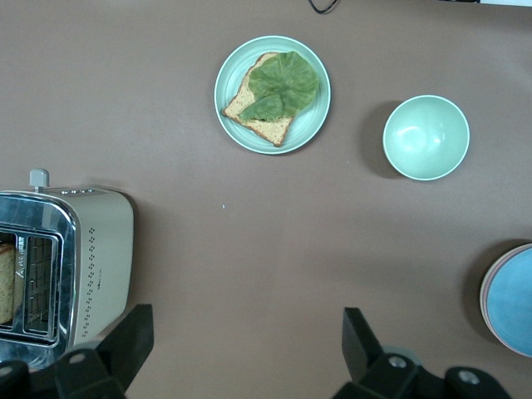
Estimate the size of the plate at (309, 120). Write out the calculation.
Real size ≈ 20.1 cm
Edge pixels: (272, 36), (272, 154)
Size in the image = 154 - 36 = 118 px
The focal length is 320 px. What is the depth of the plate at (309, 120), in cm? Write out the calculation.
Depth = focal length * real size / size in the image = 320 * 20.1 / 118 = 54.5 cm
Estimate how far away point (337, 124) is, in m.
0.569
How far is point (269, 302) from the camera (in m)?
0.600
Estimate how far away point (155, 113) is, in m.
0.586
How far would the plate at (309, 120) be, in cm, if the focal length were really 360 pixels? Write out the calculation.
Depth = focal length * real size / size in the image = 360 * 20.1 / 118 = 61.3 cm
